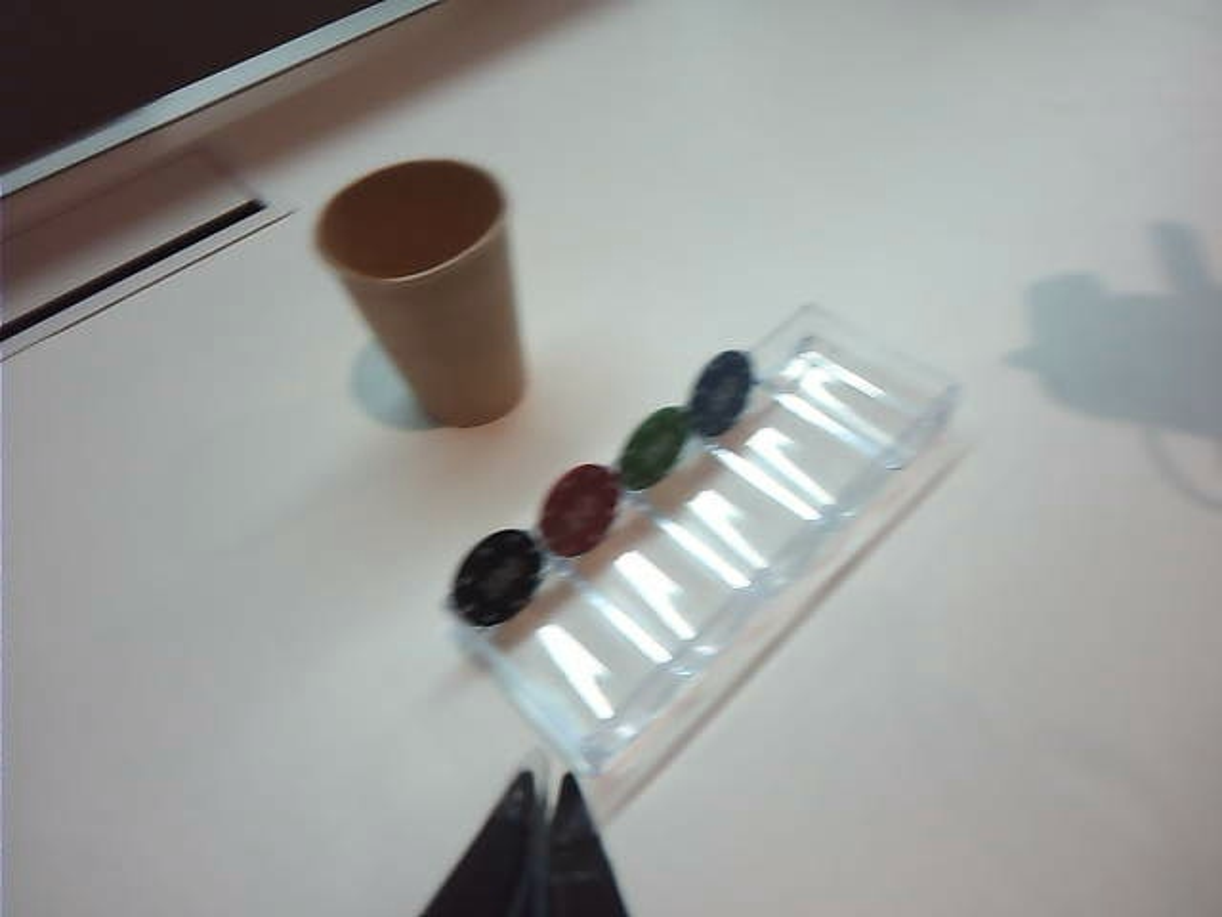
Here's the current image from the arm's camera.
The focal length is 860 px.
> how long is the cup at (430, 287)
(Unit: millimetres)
110 mm.
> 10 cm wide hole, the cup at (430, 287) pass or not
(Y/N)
Y.
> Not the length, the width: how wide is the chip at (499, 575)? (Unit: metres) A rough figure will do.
0.04 m.
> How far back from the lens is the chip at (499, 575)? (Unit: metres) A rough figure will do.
0.30 m.
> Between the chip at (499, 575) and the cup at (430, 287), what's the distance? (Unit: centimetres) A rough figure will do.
11 cm.
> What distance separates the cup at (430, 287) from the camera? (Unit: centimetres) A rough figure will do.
31 cm.
